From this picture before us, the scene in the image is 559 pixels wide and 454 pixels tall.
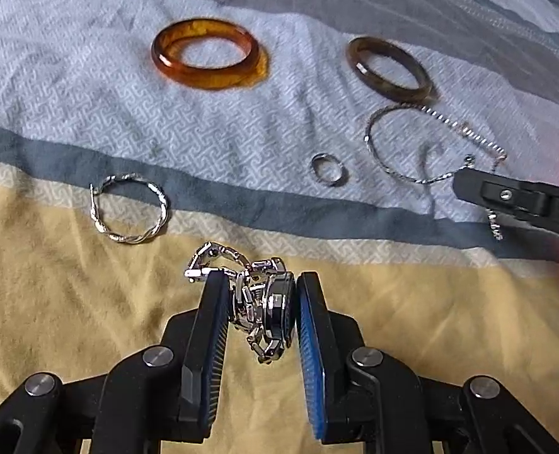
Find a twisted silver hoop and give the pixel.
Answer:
(126, 209)

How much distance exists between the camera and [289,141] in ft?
0.74

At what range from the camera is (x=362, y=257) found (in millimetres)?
204

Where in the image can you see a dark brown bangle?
[392, 68]

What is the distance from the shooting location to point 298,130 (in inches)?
9.12

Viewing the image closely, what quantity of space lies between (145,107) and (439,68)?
10.10 inches

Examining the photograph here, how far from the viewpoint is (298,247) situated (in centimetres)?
19.9

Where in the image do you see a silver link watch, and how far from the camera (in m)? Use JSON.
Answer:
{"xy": [261, 307], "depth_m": 0.110}

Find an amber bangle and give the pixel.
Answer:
(209, 59)

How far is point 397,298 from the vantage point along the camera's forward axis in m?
0.20

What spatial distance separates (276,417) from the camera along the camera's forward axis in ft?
0.50

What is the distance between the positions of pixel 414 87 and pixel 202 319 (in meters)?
0.27

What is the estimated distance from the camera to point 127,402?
0.07 meters

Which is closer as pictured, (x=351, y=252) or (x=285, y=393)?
(x=285, y=393)

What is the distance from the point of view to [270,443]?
0.15 m

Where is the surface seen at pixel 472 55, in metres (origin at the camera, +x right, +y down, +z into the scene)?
(0.204, -0.172, 0.340)

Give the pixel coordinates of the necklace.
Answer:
(370, 142)

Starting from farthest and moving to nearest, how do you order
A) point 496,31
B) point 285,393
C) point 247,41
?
point 496,31
point 247,41
point 285,393

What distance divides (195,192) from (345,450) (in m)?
0.15

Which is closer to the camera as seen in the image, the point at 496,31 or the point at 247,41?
the point at 247,41

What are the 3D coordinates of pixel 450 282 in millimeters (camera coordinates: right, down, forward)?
(98, 34, 207)

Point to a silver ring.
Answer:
[329,170]

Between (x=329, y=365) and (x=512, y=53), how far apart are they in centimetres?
47.9
